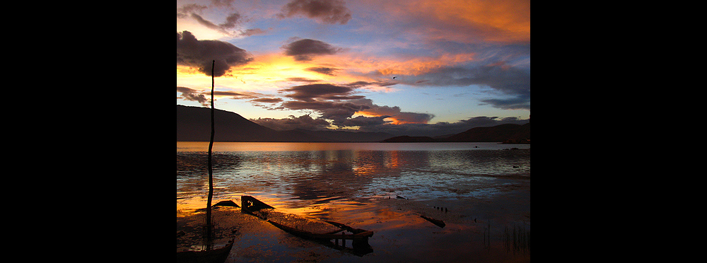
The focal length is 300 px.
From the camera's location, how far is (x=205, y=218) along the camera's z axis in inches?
394

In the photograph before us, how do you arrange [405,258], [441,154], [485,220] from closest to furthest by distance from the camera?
1. [405,258]
2. [485,220]
3. [441,154]

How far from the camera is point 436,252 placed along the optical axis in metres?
7.55

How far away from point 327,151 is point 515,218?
69.0 meters

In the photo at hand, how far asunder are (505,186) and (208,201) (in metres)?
17.3

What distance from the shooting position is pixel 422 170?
29766 mm

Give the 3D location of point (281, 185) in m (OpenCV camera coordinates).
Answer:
(-4.73, 3.56, 19.48)

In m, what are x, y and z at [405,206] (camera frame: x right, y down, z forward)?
(2.24, 3.24, 12.73)

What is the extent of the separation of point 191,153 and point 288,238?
63.2 m

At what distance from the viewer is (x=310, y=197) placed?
1517 cm

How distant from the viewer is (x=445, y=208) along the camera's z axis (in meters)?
11.9

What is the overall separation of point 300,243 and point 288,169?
2366 centimetres

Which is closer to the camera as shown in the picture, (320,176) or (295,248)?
(295,248)

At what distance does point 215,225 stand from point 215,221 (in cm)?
55

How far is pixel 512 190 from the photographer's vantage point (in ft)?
56.0

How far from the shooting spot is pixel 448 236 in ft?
28.7

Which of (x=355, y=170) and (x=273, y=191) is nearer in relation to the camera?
(x=273, y=191)

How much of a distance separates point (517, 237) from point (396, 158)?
42356 mm

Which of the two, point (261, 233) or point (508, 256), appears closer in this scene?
point (508, 256)

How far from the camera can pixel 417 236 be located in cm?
866

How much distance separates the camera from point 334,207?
12727 millimetres

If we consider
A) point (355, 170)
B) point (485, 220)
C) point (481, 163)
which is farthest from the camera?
point (481, 163)

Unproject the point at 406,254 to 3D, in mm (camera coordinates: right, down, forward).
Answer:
(1330, 3075, 7371)
